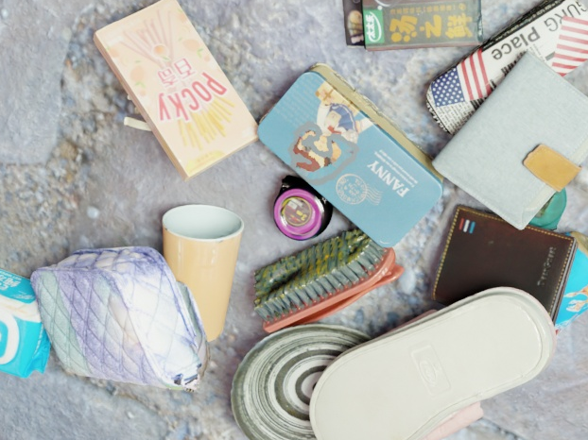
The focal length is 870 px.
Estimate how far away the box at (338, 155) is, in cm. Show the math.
Opposite edges: (283, 93), (423, 217)
True size: about 17.3 cm
Size in the image = sqrt((423 - 283)^2 + (217 - 93)^2) = 187 px
Distance = focal length * true size / size in the image = 870 * 17.3 / 187 = 80.5 cm
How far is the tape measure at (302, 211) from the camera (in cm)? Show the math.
Opposite edges: (298, 176), (298, 240)
True size: about 6.2 cm
Size in the image = 240 - 176 = 64 px
Distance = focal length * true size / size in the image = 870 * 6.2 / 64 = 84.3 cm
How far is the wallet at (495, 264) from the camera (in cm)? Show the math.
Opposite edges: (442, 251), (565, 285)
True size: about 11.5 cm
Size in the image = sqrt((565 - 442)^2 + (285 - 251)^2) = 128 px
Distance = focal length * true size / size in the image = 870 * 11.5 / 128 = 78.2 cm
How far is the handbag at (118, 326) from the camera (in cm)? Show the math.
Opposite edges: (41, 320), (201, 321)
True size: about 15.5 cm
Size in the image = sqrt((201 - 41)^2 + (321 - 320)^2) = 160 px
Distance = focal length * true size / size in the image = 870 * 15.5 / 160 = 84.3 cm
